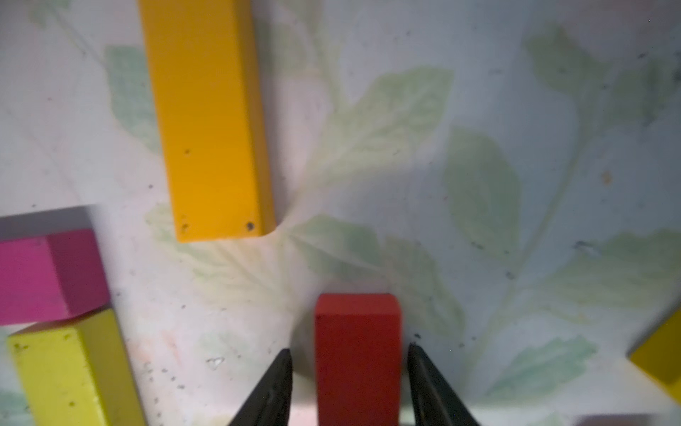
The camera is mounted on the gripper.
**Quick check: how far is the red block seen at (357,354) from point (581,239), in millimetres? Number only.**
88

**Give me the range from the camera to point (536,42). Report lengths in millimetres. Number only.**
77

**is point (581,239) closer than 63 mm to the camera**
no

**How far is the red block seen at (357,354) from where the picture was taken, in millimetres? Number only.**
81

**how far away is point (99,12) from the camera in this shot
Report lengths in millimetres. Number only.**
83

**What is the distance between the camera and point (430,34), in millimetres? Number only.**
79

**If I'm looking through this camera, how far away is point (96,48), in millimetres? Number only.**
85

